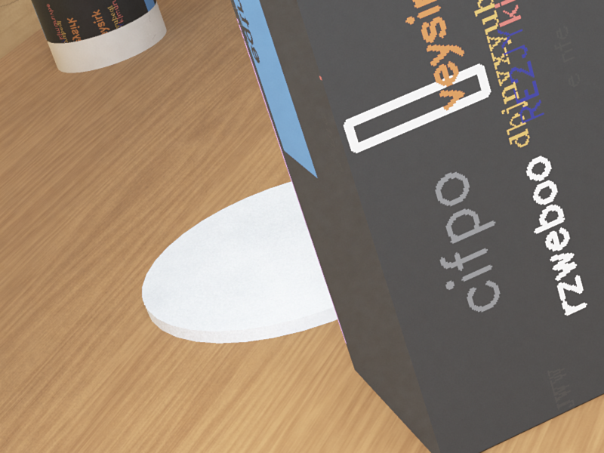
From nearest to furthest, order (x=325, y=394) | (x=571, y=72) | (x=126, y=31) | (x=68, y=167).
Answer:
(x=571, y=72)
(x=325, y=394)
(x=68, y=167)
(x=126, y=31)

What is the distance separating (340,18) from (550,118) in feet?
0.178

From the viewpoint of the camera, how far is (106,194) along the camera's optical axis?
0.590 metres

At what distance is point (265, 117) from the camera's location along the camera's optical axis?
0.612m

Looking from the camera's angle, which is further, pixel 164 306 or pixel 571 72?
pixel 164 306

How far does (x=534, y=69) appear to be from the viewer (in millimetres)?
340

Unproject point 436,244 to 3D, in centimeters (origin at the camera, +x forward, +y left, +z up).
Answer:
(34.5, -2.9, -0.4)

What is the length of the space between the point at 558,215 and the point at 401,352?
46mm

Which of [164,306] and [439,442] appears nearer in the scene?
[439,442]

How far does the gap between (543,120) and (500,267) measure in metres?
0.034

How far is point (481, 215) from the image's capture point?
0.347m

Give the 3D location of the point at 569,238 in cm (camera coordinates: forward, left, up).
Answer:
(35.6, -6.0, -0.3)

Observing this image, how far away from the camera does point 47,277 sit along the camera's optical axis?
53.6 cm

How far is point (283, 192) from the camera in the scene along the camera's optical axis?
1.737ft

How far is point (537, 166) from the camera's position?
347 mm

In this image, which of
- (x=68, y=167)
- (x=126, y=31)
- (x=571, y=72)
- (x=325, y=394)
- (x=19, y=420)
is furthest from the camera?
(x=126, y=31)

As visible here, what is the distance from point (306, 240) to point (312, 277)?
0.027 meters

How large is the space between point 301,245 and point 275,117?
4.38 inches

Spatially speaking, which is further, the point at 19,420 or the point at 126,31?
the point at 126,31

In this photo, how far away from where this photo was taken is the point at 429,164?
0.339 metres

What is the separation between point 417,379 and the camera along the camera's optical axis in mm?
354

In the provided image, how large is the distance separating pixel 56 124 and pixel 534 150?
14.67 inches

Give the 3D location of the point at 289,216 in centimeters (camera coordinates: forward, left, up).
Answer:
(51.0, 0.4, 0.3)
